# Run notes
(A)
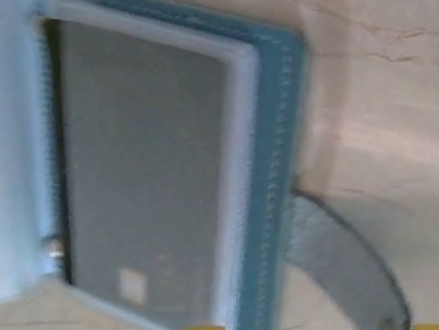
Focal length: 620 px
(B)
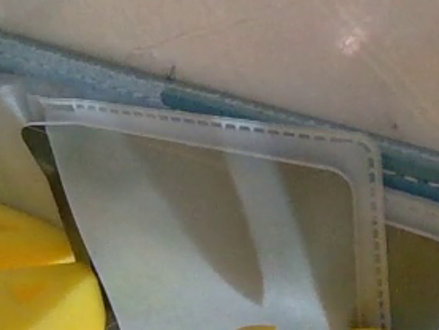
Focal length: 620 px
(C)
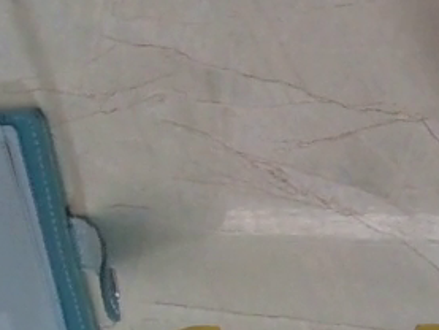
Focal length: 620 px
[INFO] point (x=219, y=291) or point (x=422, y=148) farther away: point (x=219, y=291)
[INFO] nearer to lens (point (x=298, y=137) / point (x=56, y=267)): point (x=298, y=137)
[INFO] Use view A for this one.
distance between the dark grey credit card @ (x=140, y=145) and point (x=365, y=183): 6 cm
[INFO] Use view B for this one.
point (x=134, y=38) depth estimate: 9 cm
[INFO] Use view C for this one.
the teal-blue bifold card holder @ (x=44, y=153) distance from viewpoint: 23 cm
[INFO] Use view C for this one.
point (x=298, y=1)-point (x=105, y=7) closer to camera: point (x=298, y=1)
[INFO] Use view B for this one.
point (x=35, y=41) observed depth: 10 cm
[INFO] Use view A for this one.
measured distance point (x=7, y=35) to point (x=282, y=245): 9 cm
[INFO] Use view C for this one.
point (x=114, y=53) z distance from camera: 21 cm
